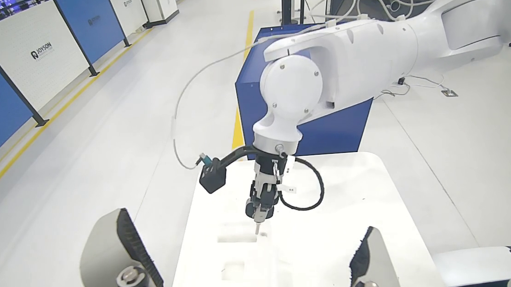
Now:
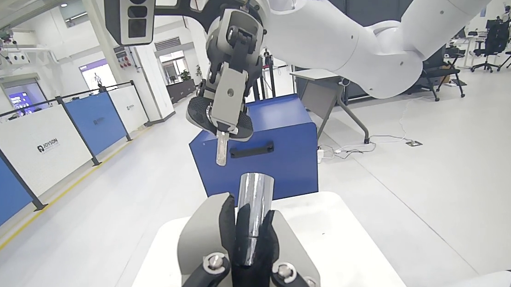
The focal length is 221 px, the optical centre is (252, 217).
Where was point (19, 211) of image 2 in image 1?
[21, 126]
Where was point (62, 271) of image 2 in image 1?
[80, 194]
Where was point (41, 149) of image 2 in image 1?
[35, 55]
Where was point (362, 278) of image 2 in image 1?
[396, 247]
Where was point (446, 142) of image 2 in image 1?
[483, 97]
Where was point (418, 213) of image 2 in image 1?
[436, 173]
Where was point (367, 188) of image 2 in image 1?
[392, 138]
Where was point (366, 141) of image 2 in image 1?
[400, 81]
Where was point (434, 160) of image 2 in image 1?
[466, 116]
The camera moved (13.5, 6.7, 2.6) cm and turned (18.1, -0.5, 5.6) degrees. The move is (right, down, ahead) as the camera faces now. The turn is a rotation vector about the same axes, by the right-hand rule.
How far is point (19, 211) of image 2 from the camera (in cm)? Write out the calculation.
In image 1: (21, 126)
Lens distortion: too large to triangulate
Depth ≈ 248.6 cm
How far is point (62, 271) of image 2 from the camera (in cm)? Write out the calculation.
In image 1: (80, 194)
Lens distortion: too large to triangulate
Depth ≈ 160.0 cm
